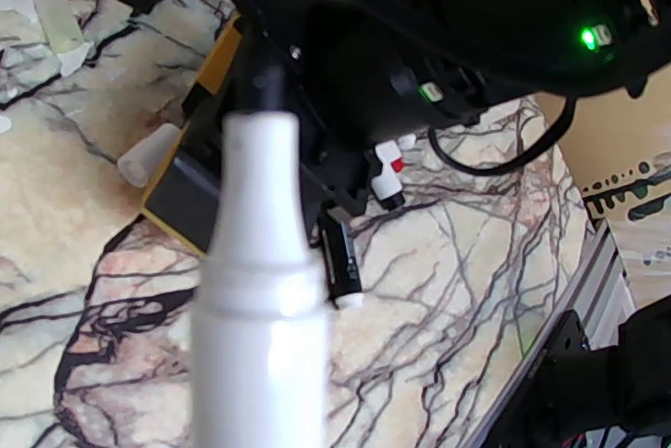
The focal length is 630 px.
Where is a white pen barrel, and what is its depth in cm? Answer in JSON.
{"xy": [260, 377], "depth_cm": 5.8}
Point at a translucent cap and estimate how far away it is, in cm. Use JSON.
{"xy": [58, 19], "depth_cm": 26.3}
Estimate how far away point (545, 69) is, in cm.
15.7
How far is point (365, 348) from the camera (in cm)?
33.3
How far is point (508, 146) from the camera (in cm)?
52.1
